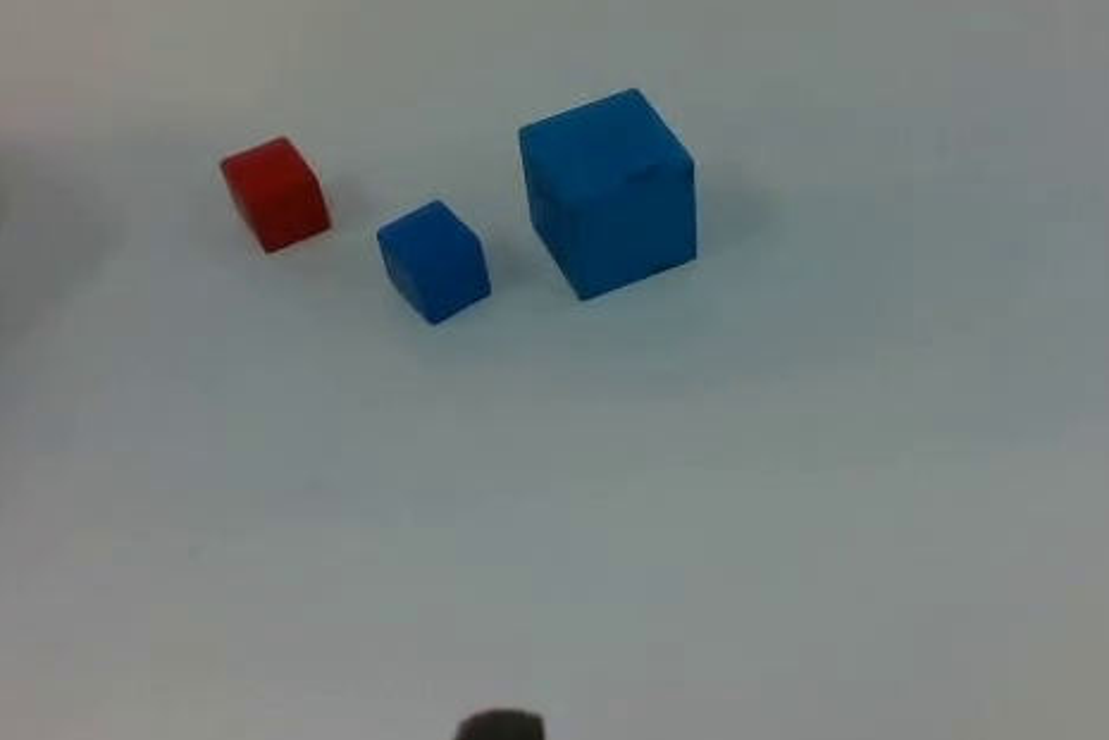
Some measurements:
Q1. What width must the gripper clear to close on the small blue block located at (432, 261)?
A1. 0.038 meters, roughly.

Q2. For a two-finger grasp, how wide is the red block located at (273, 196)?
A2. Approximately 0.032 meters.

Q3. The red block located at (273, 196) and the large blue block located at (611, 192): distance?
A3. Roughly 0.137 meters.

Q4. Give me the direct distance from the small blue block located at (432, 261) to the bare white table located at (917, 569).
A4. Best guess: 0.204 meters.

